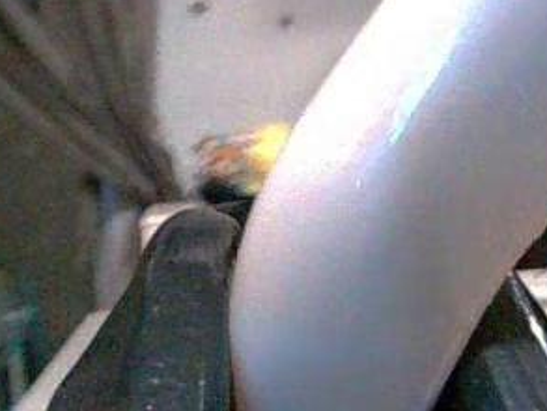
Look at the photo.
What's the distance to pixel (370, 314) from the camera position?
around 6.1 cm
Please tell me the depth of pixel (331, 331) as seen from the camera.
around 6.2 cm
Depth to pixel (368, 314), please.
around 6.1 cm
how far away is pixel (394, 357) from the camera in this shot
around 6.2 cm
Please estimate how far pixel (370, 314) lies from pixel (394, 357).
around 0.4 cm
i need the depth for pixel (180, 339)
around 6.3 cm
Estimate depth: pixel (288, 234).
around 6.4 cm
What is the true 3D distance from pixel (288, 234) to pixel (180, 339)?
around 1.2 cm
